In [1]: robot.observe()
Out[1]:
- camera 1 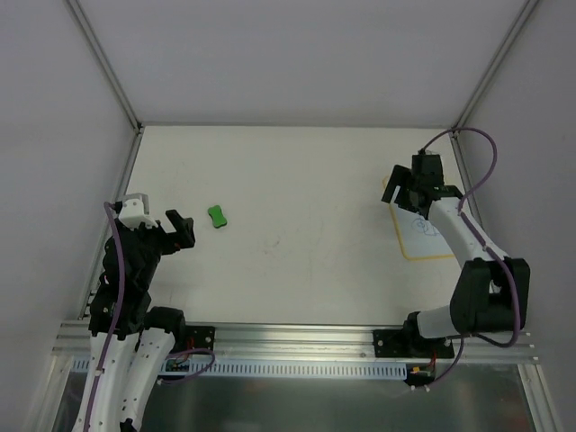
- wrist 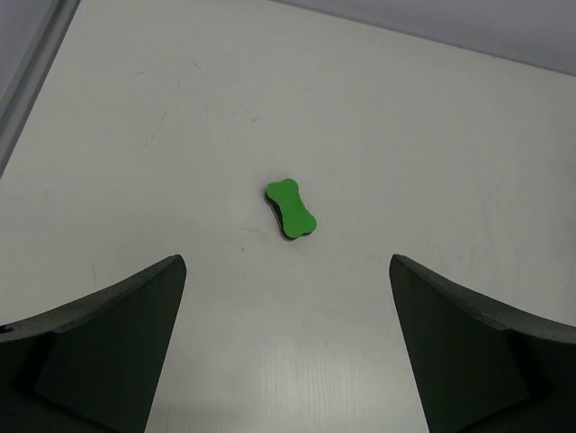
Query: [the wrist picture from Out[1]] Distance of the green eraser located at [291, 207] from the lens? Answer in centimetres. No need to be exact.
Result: around 41 cm
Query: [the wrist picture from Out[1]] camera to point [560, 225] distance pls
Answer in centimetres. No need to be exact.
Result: around 51 cm
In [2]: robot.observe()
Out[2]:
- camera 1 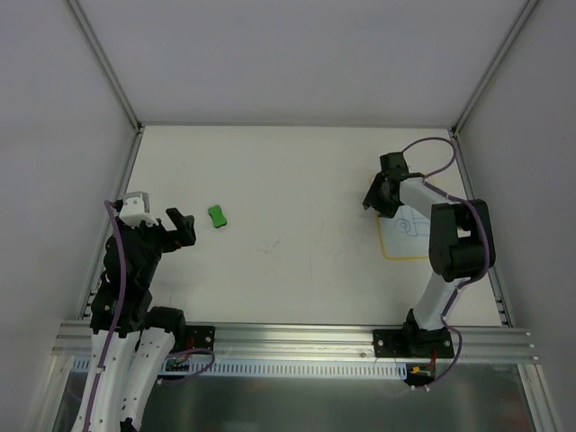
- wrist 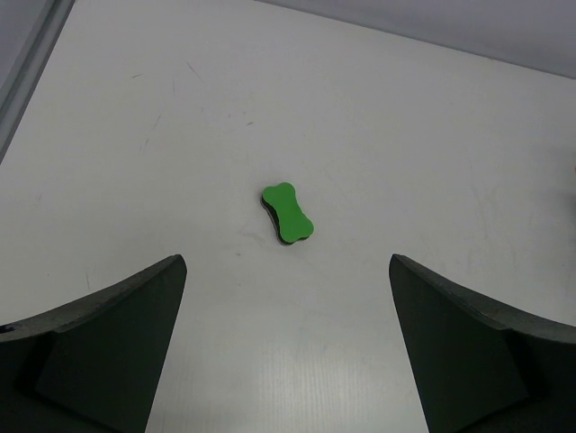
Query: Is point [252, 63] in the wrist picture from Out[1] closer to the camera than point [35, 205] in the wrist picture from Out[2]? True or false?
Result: false
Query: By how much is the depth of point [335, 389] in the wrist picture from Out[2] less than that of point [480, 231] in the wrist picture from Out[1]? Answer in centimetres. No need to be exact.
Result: 12 cm
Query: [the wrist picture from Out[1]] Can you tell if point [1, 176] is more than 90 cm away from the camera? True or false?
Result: false
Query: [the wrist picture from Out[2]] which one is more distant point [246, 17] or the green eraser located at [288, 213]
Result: point [246, 17]
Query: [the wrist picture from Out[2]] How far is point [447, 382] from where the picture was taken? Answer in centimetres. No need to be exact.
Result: around 10 cm
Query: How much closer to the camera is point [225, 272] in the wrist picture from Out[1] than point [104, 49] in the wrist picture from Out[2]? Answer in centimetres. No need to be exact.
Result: 10 cm
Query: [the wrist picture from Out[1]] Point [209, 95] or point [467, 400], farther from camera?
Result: point [209, 95]
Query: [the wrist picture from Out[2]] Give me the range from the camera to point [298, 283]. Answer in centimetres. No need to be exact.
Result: around 39 cm
